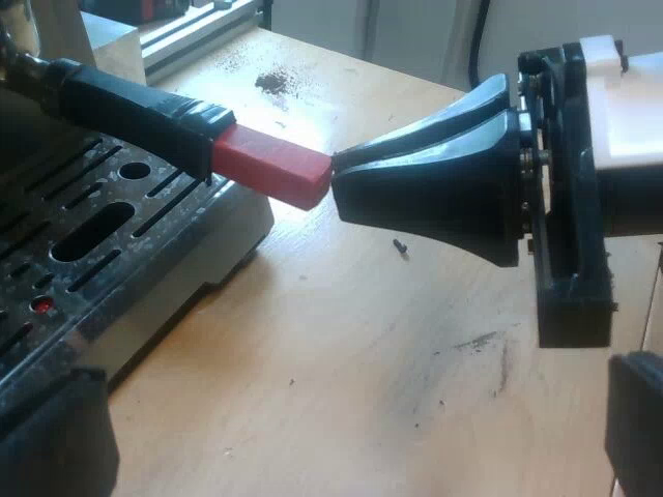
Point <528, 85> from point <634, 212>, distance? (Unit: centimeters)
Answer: approximately 5.9 centimeters
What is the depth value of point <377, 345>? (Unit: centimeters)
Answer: approximately 38.2 centimeters
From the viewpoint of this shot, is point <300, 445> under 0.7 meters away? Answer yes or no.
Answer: yes
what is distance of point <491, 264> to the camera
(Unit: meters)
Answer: approximately 0.445 meters
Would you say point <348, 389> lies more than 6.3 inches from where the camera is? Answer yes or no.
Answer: yes
